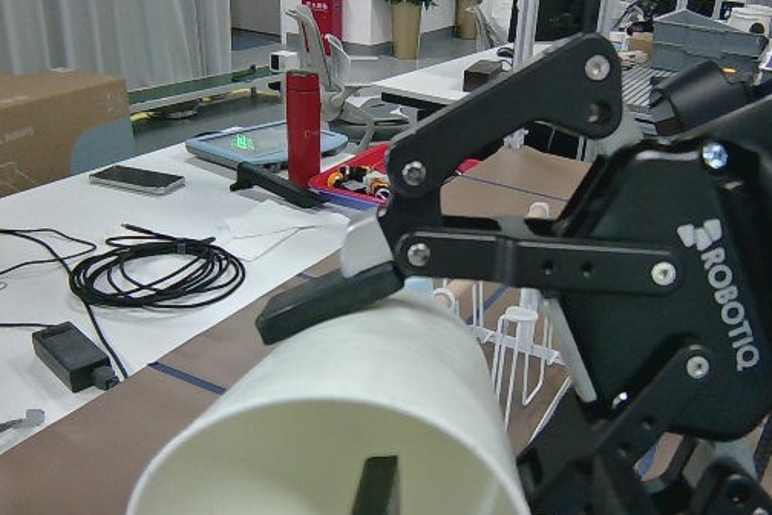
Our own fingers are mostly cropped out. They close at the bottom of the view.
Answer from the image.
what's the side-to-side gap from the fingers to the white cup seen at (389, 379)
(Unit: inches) Left by 1.0 in.
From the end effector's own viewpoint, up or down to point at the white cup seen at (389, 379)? Up.
